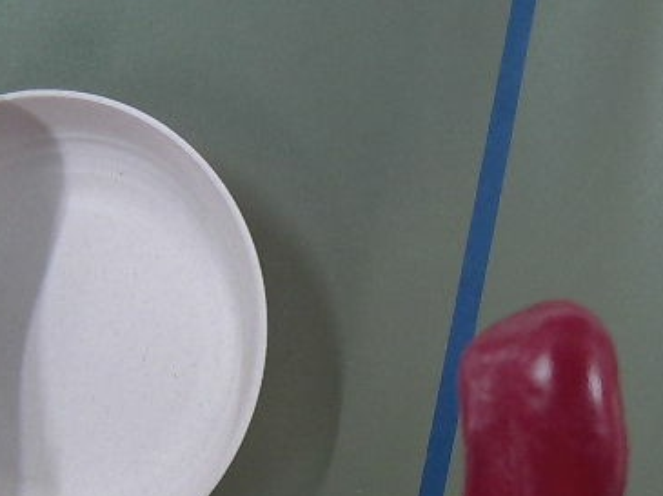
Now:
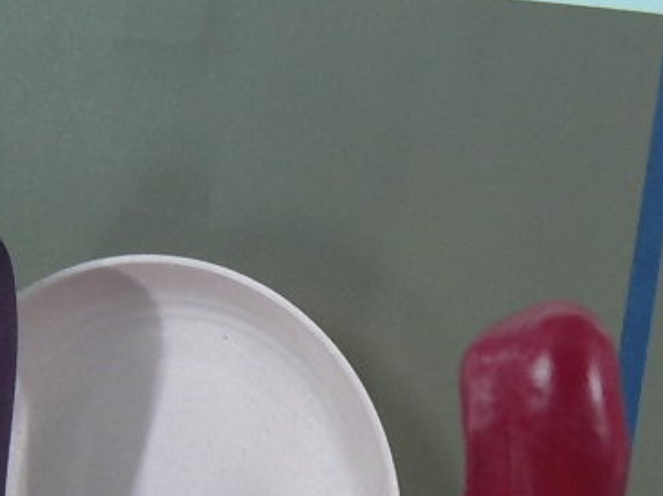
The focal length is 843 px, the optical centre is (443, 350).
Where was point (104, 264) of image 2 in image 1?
[7, 98]
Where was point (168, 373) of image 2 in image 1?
[68, 205]
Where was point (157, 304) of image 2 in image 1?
[58, 141]
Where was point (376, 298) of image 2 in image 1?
[260, 140]
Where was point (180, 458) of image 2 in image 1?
[78, 282]
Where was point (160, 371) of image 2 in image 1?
[61, 203]
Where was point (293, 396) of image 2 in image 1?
[180, 225]
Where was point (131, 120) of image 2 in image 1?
out of view
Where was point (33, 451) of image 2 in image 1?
out of view
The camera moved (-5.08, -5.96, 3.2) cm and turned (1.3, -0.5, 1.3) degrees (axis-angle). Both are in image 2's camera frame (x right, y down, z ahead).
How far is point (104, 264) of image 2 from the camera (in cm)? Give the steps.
Match in image 1: (7, 98)
Lens distortion: small
Without the rotation = (7, 98) rotated by (-1.3, 0.5, -1.3) degrees = (14, 130)
Disparity in y = 130 − 264 = -134 px
Pixels from centre = 130 − 350 = -220 px
Depth = (focal length × move down − pixels from centre × move ahead) ÷ disparity = (843 × (-5.96) − (-220) × 3.2) ÷ (-134) = (-5024.28 − (-704)) ÷ (-134) = -4320.28 ÷ (-134) = 32.2 cm
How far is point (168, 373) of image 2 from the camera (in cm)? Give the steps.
Match in image 1: (68, 205)
Lens distortion: small
Without the rotation = (68, 205) rotated by (-1.3, 0.5, -1.3) degrees = (75, 234)
Disparity in y = 234 − 373 = -139 px
Pixels from centre = 234 − 350 = -116 px
Depth = (focal length × move down − pixels from centre × move ahead) ÷ disparity = (843 × (-5.96) − (-116) × 3.2) ÷ (-139) = (-5024.28 − (-371.2)) ÷ (-139) = -4653.08 ÷ (-139) = 33.5 cm
